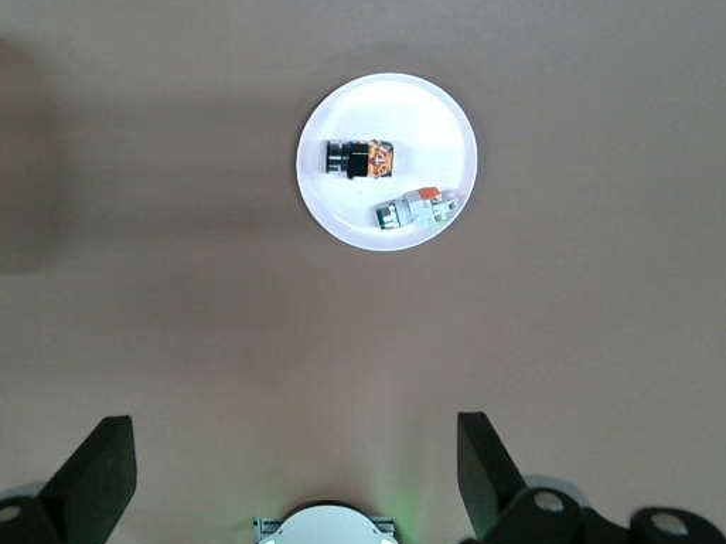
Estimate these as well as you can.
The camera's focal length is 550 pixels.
Give the lateral move that would center the gripper on the white plate at x=402, y=109. In centimeters, please.
=> 8.6 cm right.
Self-check: in my camera frame, up or down to aim at the white plate at x=402, y=109?
=> Up.
Along the gripper's forward direction, how far do the fingertips have left to the white plate at x=402, y=109 in centimeters?
=> 40.7 cm.
